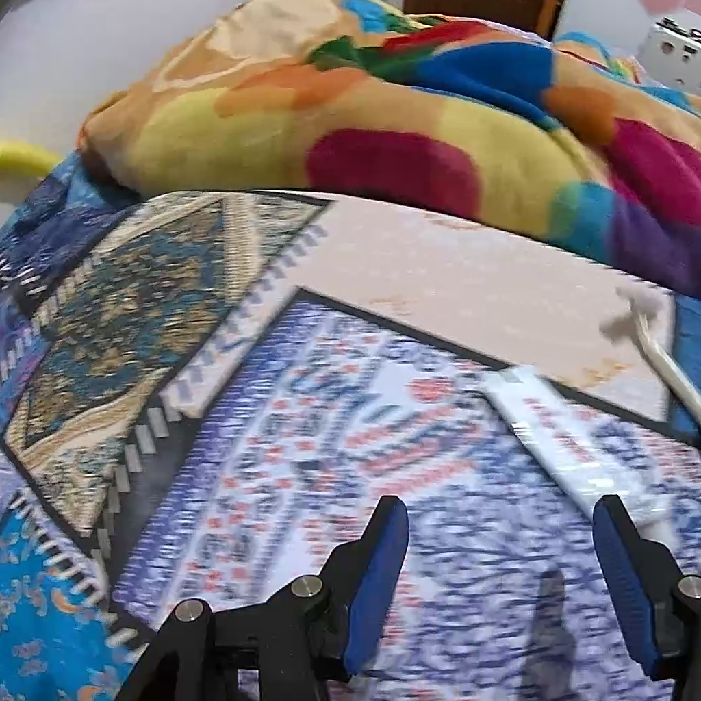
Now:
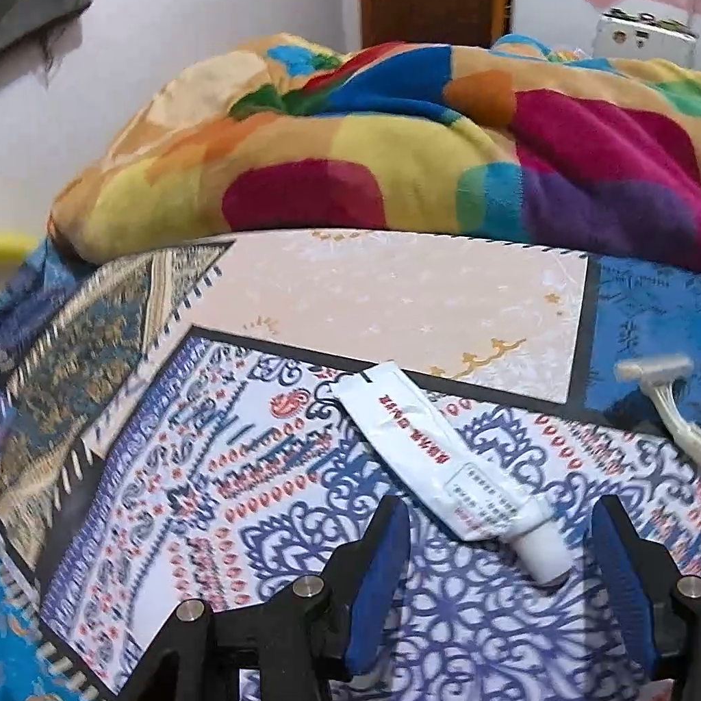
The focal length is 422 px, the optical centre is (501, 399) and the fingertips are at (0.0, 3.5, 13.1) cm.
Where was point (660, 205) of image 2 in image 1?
out of view
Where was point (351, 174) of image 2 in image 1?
[454, 159]
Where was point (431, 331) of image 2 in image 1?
[557, 342]
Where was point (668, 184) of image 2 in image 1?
out of view
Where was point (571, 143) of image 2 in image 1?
[659, 181]
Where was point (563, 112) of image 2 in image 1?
[656, 149]
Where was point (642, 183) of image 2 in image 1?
out of view
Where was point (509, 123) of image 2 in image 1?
[605, 146]
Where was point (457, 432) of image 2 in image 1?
[589, 437]
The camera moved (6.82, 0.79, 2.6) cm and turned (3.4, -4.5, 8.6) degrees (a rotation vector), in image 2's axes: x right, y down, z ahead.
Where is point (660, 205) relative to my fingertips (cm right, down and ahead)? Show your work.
Match in image 1: out of view, so can't triangulate
Depth: about 23.4 cm
Right of the camera: about 10.1 cm
Down from the camera: about -12.3 cm
From the fingertips = (right, down, depth) - fingertips = (10.1, -12.3, 23.4) - (0.0, 3.5, 13.1) = (10.1, -15.8, 10.3) cm
Between the fingers? no
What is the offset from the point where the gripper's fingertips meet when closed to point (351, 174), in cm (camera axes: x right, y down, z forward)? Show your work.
Match in image 1: (454, 159)
Lens distortion: too large to triangulate
Depth: about 24.9 cm
Right of the camera: about -10.4 cm
Down from the camera: about -15.7 cm
From the fingertips = (right, down, depth) - fingertips = (-10.4, -15.7, 24.9) - (0.0, 3.5, 13.1) = (-10.4, -19.2, 11.8) cm
Between the fingers? no
